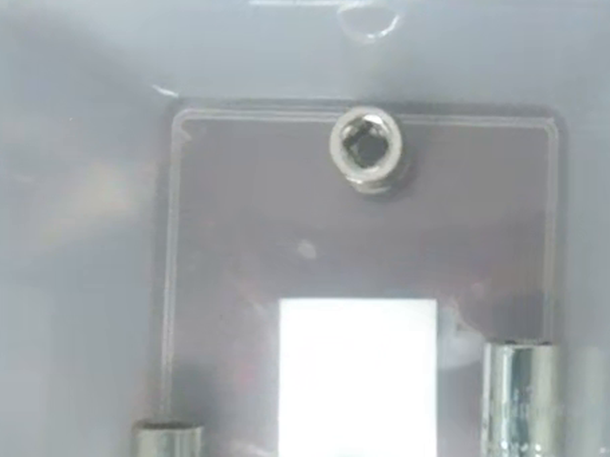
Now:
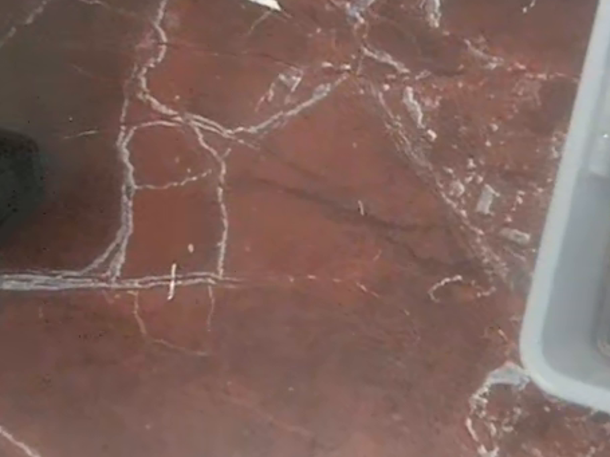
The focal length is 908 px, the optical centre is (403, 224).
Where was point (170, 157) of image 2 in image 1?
out of view
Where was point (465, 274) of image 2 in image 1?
out of view
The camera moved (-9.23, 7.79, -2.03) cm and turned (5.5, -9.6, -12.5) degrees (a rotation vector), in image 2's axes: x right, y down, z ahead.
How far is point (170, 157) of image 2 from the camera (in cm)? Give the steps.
Same point in image 1: out of view, so can't triangulate
Depth: about 26.0 cm
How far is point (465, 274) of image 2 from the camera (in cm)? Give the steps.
Same point in image 1: out of view, so can't triangulate
Depth: about 23.6 cm
